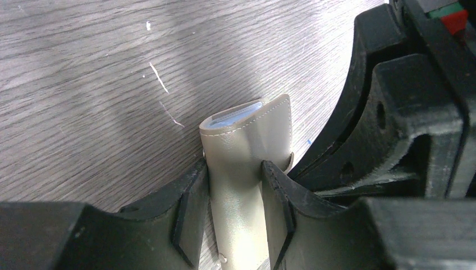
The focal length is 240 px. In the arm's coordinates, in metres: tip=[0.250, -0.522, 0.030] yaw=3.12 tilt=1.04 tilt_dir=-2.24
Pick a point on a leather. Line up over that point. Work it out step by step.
Leather: at (245, 143)
Spot straight below the gripper: (233, 165)
Offset right in the image: about -0.006 m (measured in the arm's xy plane; from this camera angle, the point appears right of the landing spot)
Offset up in the image: about 0.016 m
Image right, in the arm's axes = (cos(yaw), sin(yaw)) = (cos(3.12), sin(3.12)) = (-1.000, 0.022)
Image up, in the arm's axes = (-sin(yaw), cos(yaw)) = (-0.022, -1.000)
Move = offset right * image right + offset up * image up = -0.006 * (-1.000, 0.022) + 0.016 * (-0.022, -1.000) = (0.006, -0.016) m
Goal = tip + move = (0.250, -0.522) + (0.006, -0.016) = (0.256, -0.538) m
Length of the move = sqrt(0.006^2 + (-0.016)^2) = 0.017 m
Lined up to begin with (within 0.02 m)? 0.017 < 0.02, so yes
